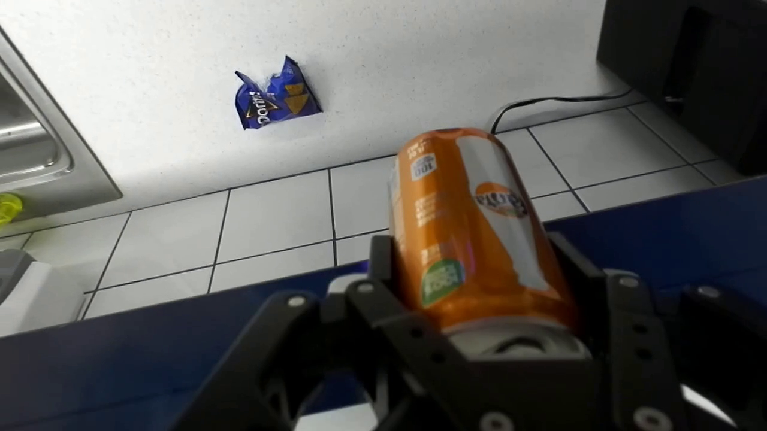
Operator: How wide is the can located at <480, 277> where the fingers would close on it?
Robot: The estimated width of the can located at <480, 277> is 2.0 in.
